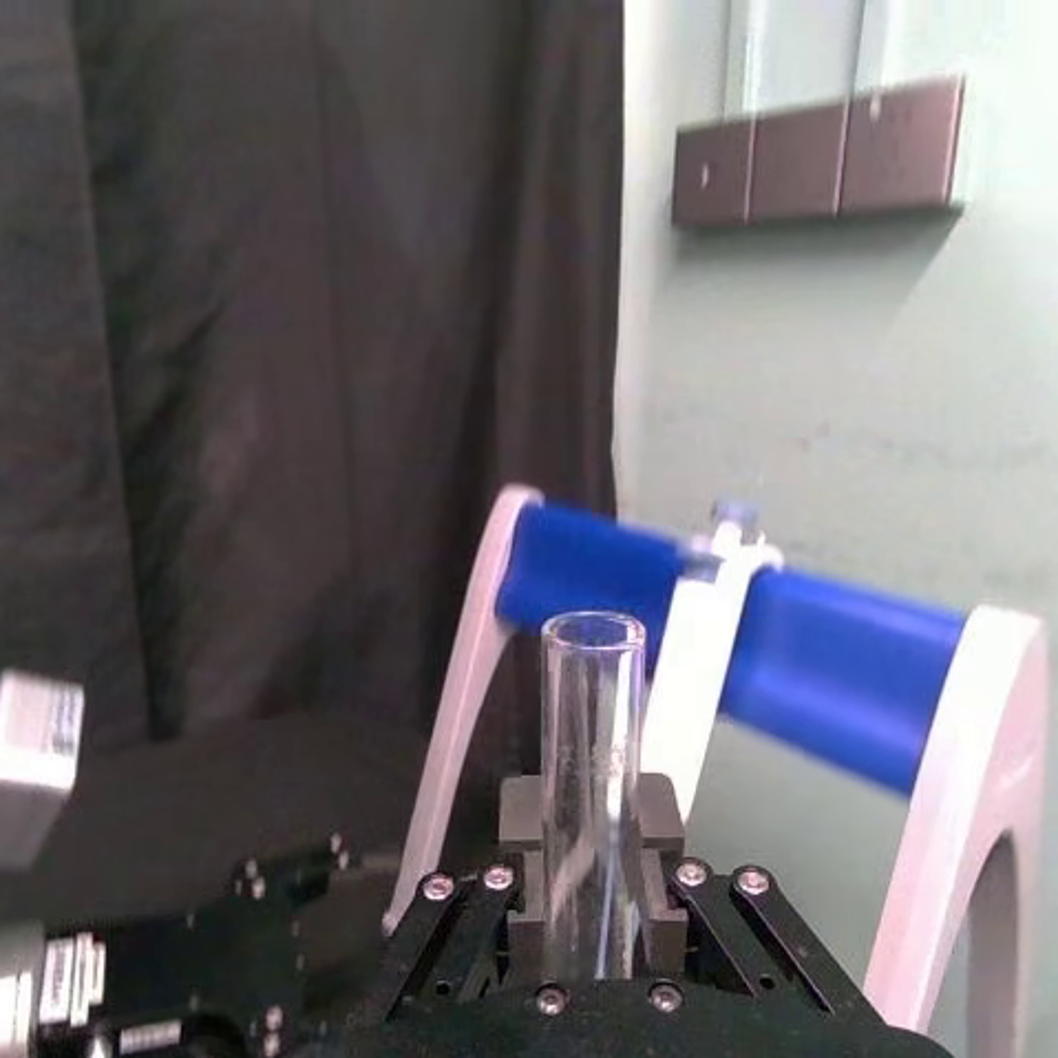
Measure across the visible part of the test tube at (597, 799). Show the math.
Physical span ≈ 1.5 cm
Opposite edges: (542, 799), (635, 799)
Span in the image = 635 − 542 = 93 px
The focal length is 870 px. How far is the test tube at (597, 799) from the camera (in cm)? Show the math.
Depth = focal length × physical span / span in the image = 870 × 1.5 / 93 = 14.0 cm
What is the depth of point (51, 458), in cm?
63.6
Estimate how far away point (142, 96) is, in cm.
61.7
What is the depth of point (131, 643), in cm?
70.4
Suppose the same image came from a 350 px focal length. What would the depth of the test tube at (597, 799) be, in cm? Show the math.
Depth = focal length × physical span / span in the image = 350 × 1.5 / 93 = 5.6 cm
